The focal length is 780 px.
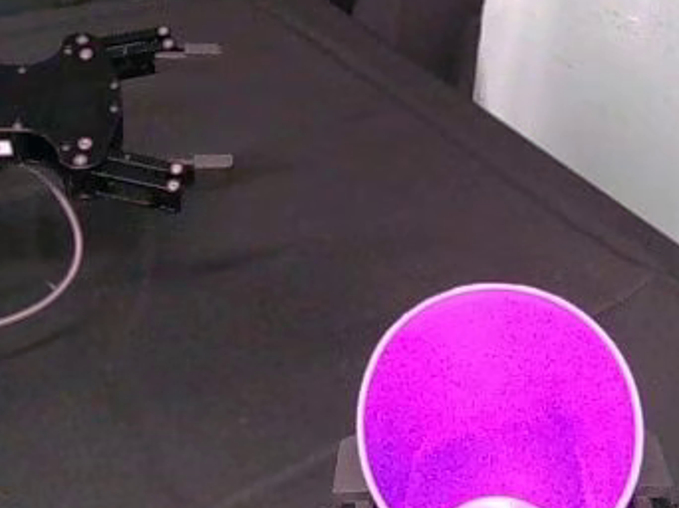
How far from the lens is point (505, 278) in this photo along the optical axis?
477 mm

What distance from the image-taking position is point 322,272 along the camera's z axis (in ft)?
1.58

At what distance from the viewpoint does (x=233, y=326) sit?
44.6 centimetres

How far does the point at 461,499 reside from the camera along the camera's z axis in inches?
8.17

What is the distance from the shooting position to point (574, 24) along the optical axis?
890 millimetres

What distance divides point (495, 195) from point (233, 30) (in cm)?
35.1

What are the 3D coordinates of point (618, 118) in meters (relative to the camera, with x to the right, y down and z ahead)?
(0.324, -0.158, 0.871)

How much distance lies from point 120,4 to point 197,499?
589 millimetres

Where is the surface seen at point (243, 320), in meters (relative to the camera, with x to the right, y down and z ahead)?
(-0.052, 0.037, 0.450)

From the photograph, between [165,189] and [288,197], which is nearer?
[165,189]

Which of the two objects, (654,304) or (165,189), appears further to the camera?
(654,304)

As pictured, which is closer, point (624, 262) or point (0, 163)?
point (0, 163)

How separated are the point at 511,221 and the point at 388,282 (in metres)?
0.11

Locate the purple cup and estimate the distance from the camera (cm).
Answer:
[501,419], 18.7 cm

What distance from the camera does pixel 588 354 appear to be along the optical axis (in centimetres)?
16.5

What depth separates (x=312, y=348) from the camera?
17.04 inches

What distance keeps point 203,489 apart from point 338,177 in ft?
0.86

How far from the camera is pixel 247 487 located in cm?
36.6
